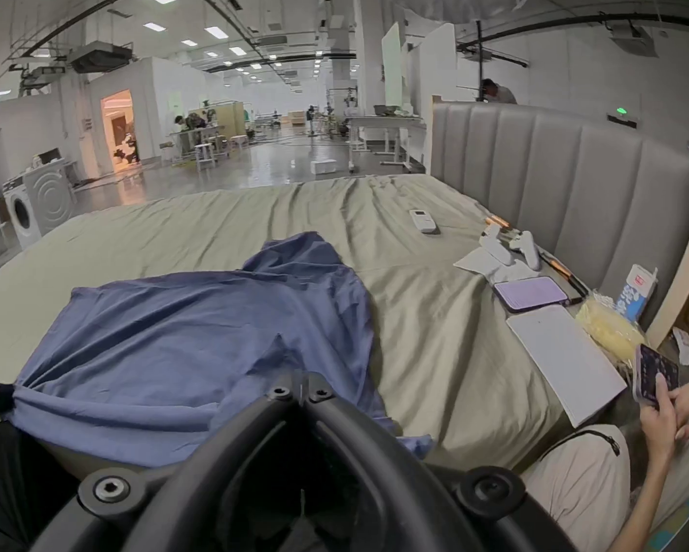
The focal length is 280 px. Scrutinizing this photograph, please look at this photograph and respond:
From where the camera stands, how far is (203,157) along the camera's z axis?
477.7 cm

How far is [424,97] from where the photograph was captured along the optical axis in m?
2.945

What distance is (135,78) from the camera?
14.321 feet

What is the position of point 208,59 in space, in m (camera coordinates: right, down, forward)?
(-3.612, -6.070, 5.452)

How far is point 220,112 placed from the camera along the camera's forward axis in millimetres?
5753

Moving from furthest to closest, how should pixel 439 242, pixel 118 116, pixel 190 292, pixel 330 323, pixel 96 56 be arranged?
pixel 118 116
pixel 96 56
pixel 439 242
pixel 190 292
pixel 330 323

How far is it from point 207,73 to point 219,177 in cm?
508.8

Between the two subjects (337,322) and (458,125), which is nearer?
(337,322)

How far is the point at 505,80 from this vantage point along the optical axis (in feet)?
19.989

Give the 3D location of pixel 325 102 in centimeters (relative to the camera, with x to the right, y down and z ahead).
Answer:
(-40.2, -487.0, 675.6)

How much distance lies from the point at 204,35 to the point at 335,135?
4821 mm

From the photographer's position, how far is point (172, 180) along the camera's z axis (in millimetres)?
3744

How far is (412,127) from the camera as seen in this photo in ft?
11.386

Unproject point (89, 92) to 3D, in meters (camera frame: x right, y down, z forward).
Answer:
(-6.833, -5.037, 4.113)

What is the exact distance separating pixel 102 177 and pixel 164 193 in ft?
15.729

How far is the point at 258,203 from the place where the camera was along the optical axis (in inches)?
30.71

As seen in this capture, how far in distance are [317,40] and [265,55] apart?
1.574 metres

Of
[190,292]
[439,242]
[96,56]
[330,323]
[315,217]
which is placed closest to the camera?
[330,323]

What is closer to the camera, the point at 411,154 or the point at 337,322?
the point at 337,322

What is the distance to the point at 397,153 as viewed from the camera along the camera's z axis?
395.2 centimetres

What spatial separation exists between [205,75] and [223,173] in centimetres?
479.6

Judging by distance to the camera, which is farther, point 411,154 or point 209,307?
point 411,154

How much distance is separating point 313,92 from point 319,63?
88.9 centimetres
